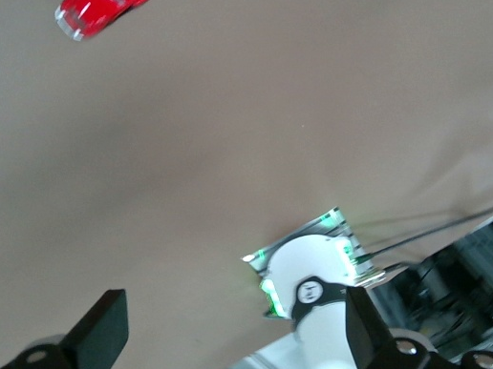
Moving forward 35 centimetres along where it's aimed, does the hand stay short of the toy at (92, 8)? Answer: no
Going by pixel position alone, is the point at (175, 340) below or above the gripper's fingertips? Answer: In the picture, the point at (175, 340) is below the gripper's fingertips.
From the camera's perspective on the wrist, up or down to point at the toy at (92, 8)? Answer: The gripper should go up.
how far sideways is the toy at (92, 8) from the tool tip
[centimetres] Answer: Close to 17.8 centimetres left.
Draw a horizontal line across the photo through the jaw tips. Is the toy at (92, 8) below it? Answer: No.
